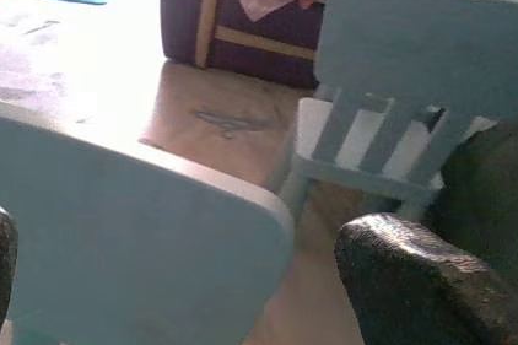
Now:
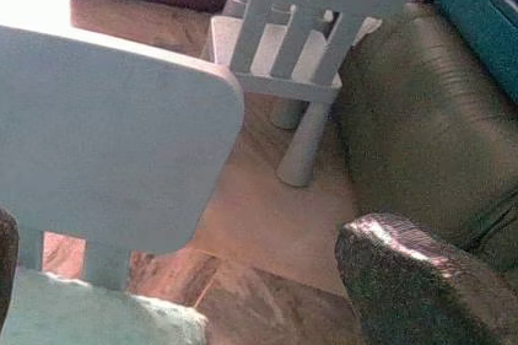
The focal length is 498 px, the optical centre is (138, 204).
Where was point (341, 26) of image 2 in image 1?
[446, 122]
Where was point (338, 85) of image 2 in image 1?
[438, 185]
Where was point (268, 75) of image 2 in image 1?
[355, 167]
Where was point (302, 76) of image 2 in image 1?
[395, 172]
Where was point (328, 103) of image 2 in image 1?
[424, 205]
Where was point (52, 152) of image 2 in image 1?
[70, 260]
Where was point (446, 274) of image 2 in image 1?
on the gripper
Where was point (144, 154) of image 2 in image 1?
[169, 277]
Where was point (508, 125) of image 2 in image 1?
out of view
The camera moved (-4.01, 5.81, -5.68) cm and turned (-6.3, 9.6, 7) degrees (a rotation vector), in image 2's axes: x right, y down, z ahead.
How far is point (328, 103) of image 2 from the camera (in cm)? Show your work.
Same point in image 1: (424, 205)
Lens distortion: small
Corrected for the turn = (424, 205) rotated by (6.3, -9.6, -7) degrees = (319, 124)
Parallax in y = 124 - 103 = 21 px
Pixels from centre = 124 - 204 = -80 px
Depth = (focal length × move down - pixels from centre × move ahead) / parallax = (498 × 5.81 - (-80) × (-5.68)) / 21 = (2893.38 - 454.4) / 21 = 2438.98 / 21 = 116.1 cm
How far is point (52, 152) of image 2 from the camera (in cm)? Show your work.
Same point in image 1: (70, 260)
Lens distortion: small
Corrected for the turn = (70, 260) rotated by (6.3, -9.6, -7) degrees = (-13, 219)
Parallax in y = 219 - 152 = 67 px
Pixels from centre = 219 - 204 = 15 px
Depth = (focal length × move down - pixels from centre × move ahead) / parallax = (498 × 5.81 - 15 × (-5.68)) / 67 = (2893.38 - (-85.2)) / 67 = 2978.58 / 67 = 44.5 cm
